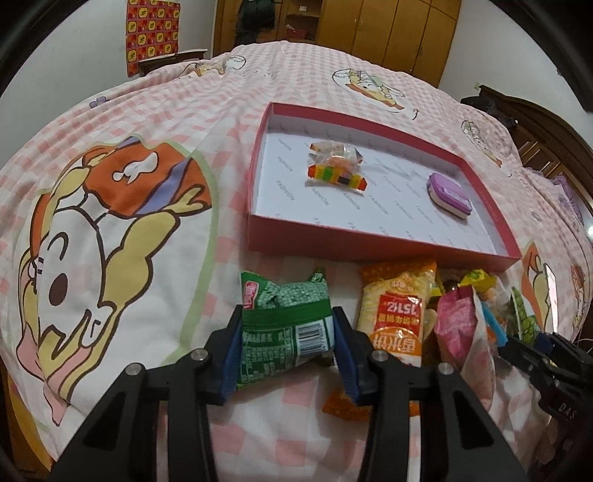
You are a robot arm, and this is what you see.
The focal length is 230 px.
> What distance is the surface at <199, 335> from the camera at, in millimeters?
108 mm
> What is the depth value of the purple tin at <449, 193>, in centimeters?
18.7 cm
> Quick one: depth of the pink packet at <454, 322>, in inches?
3.7 in
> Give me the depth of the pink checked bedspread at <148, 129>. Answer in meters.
0.187 m
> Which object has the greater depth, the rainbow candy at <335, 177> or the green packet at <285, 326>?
the rainbow candy
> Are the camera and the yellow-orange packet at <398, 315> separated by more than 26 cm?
no
